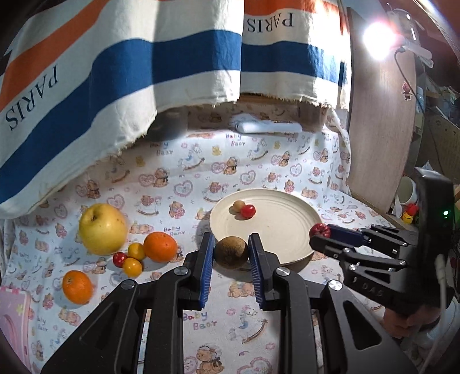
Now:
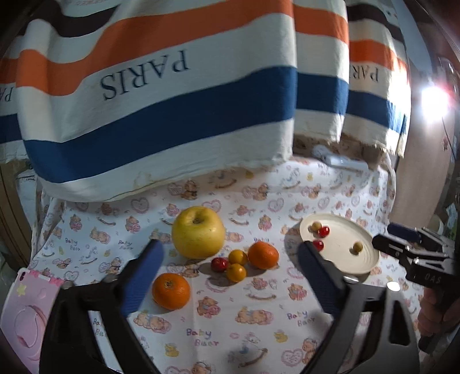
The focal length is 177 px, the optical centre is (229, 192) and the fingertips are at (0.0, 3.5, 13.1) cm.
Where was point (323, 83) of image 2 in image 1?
[198, 43]
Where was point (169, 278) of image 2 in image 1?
[70, 275]
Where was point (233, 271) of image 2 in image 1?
[126, 266]
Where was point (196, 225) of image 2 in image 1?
[90, 223]
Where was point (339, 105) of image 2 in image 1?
[222, 60]
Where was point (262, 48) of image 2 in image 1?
[99, 36]
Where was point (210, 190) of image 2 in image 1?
[109, 186]
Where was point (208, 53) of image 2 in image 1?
[70, 60]
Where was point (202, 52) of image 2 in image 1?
[67, 61]
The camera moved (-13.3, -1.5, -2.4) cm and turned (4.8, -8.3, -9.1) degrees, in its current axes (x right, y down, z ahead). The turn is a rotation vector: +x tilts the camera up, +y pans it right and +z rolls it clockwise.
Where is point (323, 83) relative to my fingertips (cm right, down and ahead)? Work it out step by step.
Match in image 1: (198, 43)
Lens distortion: too large to triangulate
Depth: about 21.1 cm
Right of the camera: about 14.9 cm
Down from the camera: about -17.1 cm
From the fingertips = (right, down, depth) - fingertips = (14.9, -17.1, 21.1) - (0.0, 3.5, 13.1) = (14.9, -20.6, 8.0) cm
Between the fingers? no
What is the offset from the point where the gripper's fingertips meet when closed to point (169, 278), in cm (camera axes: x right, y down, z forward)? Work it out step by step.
Match in image 1: (70, 275)
Lens distortion: too large to triangulate
Depth: about 18.9 cm
Right of the camera: about -7.3 cm
Down from the camera: about 10.5 cm
From the fingertips = (right, down, depth) - fingertips = (-7.3, 10.5, 18.9) - (0.0, 3.5, 13.1) = (-7.3, 7.0, 5.8) cm
Between the fingers? no
